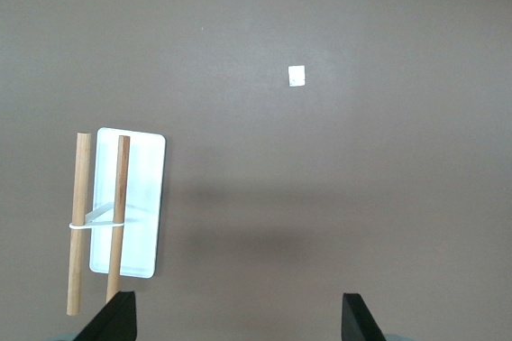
* **forward reach from the fingertips to the white tray at x=143, y=201:** 15.7 inches
* **the white tray at x=143, y=201 L-R distance from jaws:** Left: 7.2 inches
